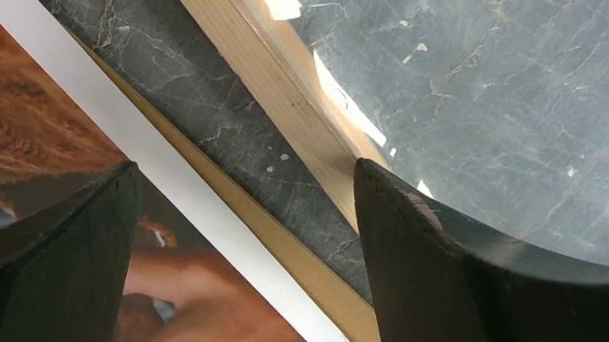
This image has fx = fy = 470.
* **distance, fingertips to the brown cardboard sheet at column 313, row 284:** 0.075 m
